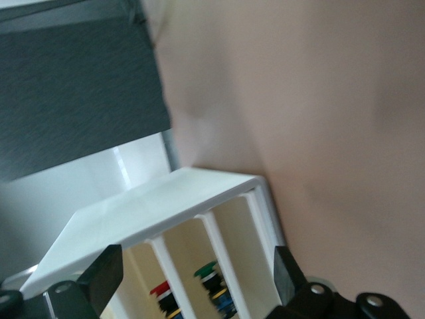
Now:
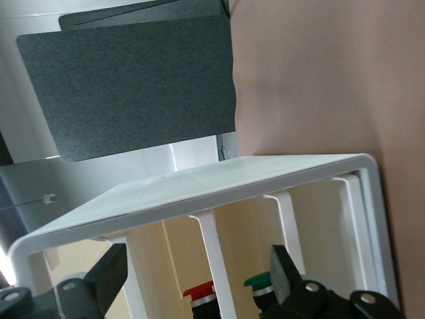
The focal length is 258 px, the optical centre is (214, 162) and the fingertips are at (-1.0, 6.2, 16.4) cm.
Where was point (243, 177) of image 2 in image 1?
[179, 203]
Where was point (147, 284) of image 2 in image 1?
[121, 292]
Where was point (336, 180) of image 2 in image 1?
[242, 196]
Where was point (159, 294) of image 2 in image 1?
[131, 297]
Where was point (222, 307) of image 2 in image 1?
[178, 296]
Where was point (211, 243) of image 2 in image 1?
[163, 255]
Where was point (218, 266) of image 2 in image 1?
[171, 269]
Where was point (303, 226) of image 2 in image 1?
[226, 232]
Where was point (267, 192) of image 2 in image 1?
[196, 214]
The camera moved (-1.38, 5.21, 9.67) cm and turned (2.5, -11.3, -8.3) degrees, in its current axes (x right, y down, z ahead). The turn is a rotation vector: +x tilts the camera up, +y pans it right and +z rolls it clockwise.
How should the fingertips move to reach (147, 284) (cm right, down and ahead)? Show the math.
In image 1: (121, 292)
Lens distortion: small, but the parallax is too slight for a reliable depth
Depth by eye ≈ 22.8 cm
Right of the camera = (x - centre x) × depth / focal length = (147 - 214) × 22.8 / 258 = -5.9 cm
Down from the camera = (y - centre y) × depth / focal length = (284 - 162) × 22.8 / 258 = 10.8 cm
From the fingertips = (right, down, depth) - fingertips = (-5.9, 10.8, 22.8) - (-1.0, 6.2, 16.4) = (-4.9, 4.6, 6.4) cm
If I closed now, would that point be between the fingertips? no
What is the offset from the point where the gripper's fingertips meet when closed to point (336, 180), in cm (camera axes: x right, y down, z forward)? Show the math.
In image 1: (242, 196)
Lens distortion: small
Without the rotation = (242, 196) rotated by (-2.5, 11.3, 8.3) degrees = (289, 217)
Parallax in x = 289 - 336 = -47 px
Pixels from centre = 289 - 214 = 75 px
Depth = (focal length × move right - pixels from centre × move ahead) / parallax = (258 × (-1.38) - 75 × 9.67) / (-47) = (-356.04 - 725.25) / (-47) = -1081.29 / (-47) = 23.0 cm
Right of the camera = (x - centre x) × depth / focal length = (336 - 214) × 23.0 / 258 = 10.9 cm
Down from the camera = (y - centre y) × depth / focal length = (180 - 162) × 23.0 / 258 = 1.6 cm
From the fingertips = (right, down, depth) - fingertips = (10.9, 1.6, 23.0) - (-1.0, 6.2, 16.4) = (11.9, -4.6, 6.6) cm
If I closed now, would that point be between the fingertips? no
